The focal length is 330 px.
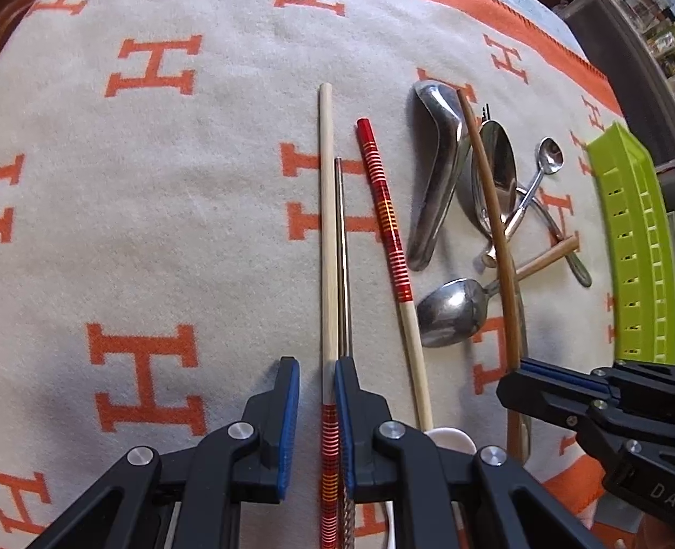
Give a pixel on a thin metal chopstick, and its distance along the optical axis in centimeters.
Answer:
(343, 271), 13.8 centimeters

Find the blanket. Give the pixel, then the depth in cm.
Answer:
(111,206), 11.0 cm

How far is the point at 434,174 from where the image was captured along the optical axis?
0.487ft

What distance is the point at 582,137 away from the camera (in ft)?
0.79

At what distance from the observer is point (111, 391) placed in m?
0.10

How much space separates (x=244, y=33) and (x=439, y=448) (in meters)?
0.20

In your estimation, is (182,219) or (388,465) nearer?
(388,465)

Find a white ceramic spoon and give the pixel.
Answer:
(389, 547)

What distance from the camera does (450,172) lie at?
146 mm

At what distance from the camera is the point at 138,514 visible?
46 mm

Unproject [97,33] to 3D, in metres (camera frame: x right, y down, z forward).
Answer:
(-0.130, -0.135, 0.111)

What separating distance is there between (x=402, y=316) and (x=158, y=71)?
16.4 cm

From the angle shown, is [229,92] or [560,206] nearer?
[229,92]

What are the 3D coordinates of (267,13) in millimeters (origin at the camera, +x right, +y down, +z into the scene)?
(-38, -152, 147)

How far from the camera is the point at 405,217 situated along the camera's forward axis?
0.15 m

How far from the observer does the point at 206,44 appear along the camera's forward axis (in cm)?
13.2

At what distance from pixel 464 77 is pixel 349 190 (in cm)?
13.5

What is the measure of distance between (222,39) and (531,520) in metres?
0.22

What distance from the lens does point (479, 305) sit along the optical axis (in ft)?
0.49
